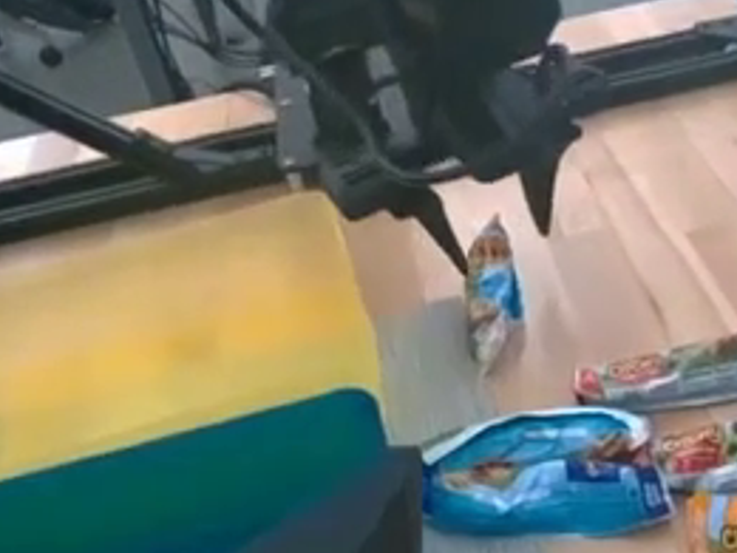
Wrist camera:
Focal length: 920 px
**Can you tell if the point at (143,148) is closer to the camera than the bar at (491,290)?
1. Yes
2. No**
2. No

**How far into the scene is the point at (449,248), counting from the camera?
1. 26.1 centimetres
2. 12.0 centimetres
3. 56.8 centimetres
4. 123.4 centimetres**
3. 56.8 centimetres

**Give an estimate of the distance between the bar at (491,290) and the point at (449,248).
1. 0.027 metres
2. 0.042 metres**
2. 0.042 metres

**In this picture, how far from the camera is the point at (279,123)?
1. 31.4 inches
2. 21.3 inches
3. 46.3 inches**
1. 31.4 inches

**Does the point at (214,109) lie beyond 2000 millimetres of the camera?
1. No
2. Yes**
1. No

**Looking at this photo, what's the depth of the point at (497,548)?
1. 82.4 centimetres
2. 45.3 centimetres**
2. 45.3 centimetres

